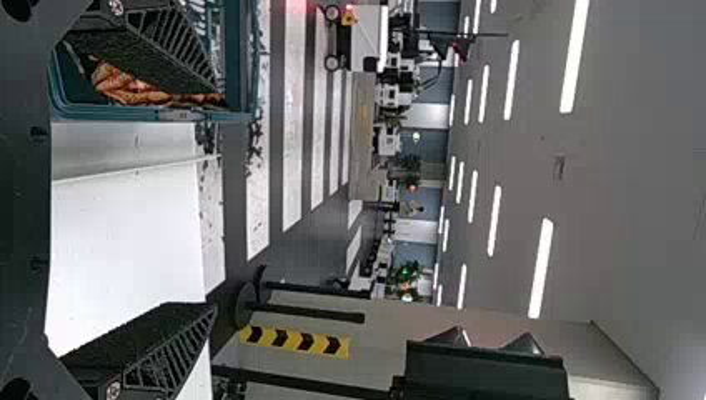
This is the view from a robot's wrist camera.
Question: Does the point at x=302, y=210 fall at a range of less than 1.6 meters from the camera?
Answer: Nope

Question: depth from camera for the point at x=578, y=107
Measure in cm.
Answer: 349.8 centimeters

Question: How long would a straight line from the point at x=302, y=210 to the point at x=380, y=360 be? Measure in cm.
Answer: 188.1 centimeters

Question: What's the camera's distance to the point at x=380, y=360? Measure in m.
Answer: 2.458 meters

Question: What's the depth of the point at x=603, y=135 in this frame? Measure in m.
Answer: 3.003 meters

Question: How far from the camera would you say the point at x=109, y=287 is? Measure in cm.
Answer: 46.3 centimeters

